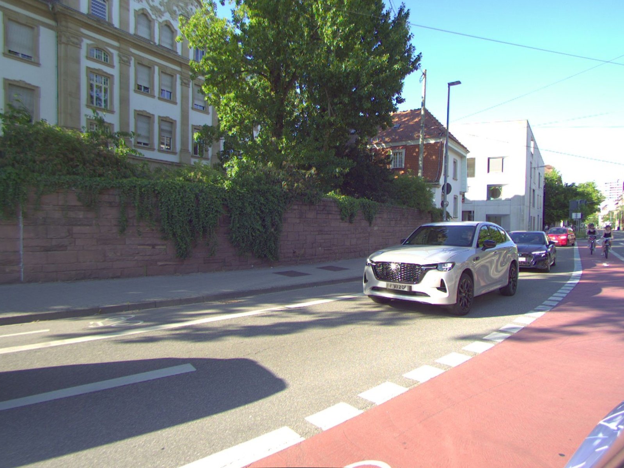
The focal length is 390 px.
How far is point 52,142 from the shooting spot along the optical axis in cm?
931

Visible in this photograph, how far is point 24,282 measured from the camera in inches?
345

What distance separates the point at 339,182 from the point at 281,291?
13.6 metres

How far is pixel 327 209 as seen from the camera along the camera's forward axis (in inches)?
589

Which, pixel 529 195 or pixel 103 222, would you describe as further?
pixel 529 195

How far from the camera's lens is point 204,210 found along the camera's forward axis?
1109 centimetres

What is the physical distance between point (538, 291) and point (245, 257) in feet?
26.3

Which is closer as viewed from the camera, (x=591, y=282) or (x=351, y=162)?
(x=591, y=282)

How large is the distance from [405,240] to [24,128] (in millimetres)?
10558

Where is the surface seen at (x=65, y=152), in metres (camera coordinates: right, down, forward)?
(-6.16, -1.95, 9.49)

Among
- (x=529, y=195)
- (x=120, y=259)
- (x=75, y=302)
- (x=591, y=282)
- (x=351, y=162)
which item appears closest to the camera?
(x=75, y=302)

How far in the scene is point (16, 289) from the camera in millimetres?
8024

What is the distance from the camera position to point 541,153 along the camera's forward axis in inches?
2385

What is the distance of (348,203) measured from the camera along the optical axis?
1587 centimetres

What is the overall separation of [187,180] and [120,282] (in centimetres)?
333

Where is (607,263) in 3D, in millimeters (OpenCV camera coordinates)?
(11607, 1127, 15543)

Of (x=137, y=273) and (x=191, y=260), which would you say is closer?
(x=137, y=273)

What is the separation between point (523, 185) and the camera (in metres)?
46.6

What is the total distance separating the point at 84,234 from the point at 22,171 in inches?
73.8

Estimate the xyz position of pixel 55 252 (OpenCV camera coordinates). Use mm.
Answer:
(-6135, 415, 9099)

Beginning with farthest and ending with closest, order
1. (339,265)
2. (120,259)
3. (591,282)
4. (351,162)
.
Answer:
1. (351,162)
2. (339,265)
3. (591,282)
4. (120,259)

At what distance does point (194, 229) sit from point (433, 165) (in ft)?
76.4

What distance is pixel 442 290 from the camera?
6.65 meters
